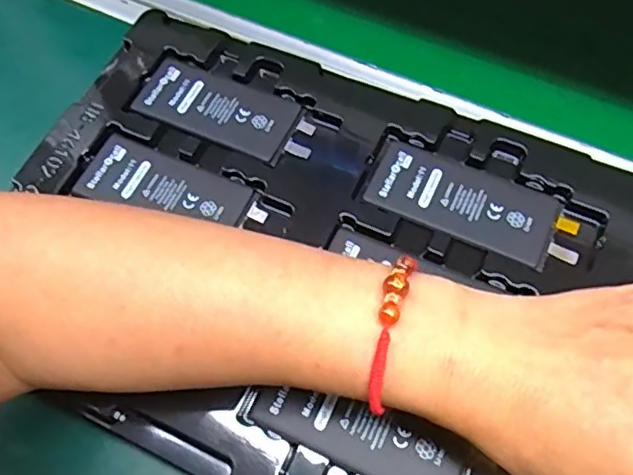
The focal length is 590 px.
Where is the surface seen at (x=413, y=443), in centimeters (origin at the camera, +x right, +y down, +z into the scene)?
(4.3, 9.2, 26.4)

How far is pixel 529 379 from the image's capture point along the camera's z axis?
0.20m

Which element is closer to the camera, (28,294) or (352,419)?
(28,294)

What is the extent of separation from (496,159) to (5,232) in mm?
245

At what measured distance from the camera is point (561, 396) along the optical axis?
0.639 ft

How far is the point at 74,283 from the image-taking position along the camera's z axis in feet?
0.74

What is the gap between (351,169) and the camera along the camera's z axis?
32.4 centimetres

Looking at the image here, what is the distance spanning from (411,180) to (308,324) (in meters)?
0.13

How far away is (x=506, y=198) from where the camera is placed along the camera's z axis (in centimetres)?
31.6

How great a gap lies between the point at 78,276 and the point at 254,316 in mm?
69

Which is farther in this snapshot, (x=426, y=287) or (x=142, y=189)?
(x=142, y=189)

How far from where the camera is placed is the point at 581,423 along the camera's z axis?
0.19 m

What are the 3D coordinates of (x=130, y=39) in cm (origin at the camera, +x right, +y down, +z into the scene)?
(-11.7, -12.4, 37.4)

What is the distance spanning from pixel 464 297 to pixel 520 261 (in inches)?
3.42

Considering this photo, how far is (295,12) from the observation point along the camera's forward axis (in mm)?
469

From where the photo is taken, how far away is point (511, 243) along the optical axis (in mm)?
303

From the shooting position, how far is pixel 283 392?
10.88 inches

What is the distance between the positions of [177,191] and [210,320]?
0.403 ft

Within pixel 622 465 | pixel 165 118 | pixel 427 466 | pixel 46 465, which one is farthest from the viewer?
pixel 165 118

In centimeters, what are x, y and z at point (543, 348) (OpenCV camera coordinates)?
(7.9, 3.9, 20.6)

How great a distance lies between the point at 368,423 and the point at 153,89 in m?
0.23

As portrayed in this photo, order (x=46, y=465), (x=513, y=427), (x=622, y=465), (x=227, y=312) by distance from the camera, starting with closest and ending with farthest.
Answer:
(x=622, y=465) < (x=513, y=427) < (x=227, y=312) < (x=46, y=465)

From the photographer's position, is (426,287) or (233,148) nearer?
(426,287)
